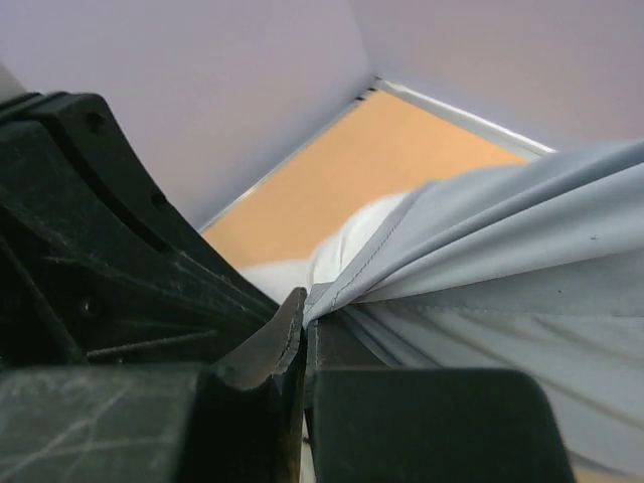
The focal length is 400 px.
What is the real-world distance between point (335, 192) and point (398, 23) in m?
0.263

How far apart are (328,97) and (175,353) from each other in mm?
636

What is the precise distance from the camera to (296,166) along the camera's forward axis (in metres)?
0.677

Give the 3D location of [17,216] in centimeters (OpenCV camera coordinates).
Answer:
(-8.3, -0.7, 10.6)

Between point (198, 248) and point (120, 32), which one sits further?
point (120, 32)

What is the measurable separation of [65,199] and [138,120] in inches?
20.24

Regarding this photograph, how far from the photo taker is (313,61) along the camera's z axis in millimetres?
651

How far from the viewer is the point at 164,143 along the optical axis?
60.1cm

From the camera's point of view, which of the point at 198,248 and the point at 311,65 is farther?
the point at 311,65

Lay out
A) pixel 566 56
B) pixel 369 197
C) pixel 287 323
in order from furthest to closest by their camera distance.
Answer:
pixel 369 197 → pixel 566 56 → pixel 287 323

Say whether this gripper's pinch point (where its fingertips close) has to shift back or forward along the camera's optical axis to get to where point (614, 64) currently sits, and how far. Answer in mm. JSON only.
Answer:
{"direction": "forward", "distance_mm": 219}

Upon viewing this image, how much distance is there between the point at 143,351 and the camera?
0.141m

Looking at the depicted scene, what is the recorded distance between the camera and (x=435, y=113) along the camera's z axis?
2.060 ft

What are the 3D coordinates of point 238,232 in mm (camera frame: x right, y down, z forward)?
(-136, -18, 637)

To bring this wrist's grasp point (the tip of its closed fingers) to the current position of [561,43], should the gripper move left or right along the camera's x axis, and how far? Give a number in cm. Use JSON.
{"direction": "right", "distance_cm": 24.5}

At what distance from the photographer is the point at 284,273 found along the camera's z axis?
558 millimetres

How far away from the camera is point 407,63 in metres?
0.632

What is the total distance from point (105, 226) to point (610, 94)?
0.467 m

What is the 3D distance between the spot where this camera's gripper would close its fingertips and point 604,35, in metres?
0.393

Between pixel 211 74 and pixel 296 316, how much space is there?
0.564m

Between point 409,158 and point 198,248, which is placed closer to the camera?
point 198,248

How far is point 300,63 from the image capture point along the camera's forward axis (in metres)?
0.640

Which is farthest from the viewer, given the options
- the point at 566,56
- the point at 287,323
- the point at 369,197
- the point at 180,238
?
the point at 369,197

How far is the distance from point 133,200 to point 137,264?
0.81 inches

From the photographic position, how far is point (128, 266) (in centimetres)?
12.8

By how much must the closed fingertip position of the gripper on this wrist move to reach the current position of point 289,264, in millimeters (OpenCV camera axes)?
(-44, 9, 418)

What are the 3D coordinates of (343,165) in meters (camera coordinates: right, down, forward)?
(0.031, -0.126, 0.638)
